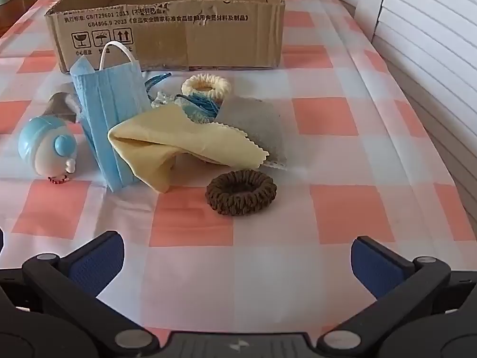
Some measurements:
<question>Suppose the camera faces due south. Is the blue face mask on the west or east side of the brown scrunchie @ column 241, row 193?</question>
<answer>East.</answer>
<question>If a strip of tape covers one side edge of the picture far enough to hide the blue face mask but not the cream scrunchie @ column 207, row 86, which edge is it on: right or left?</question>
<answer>Left.</answer>
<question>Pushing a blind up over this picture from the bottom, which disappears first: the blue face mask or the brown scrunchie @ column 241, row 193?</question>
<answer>The brown scrunchie.</answer>
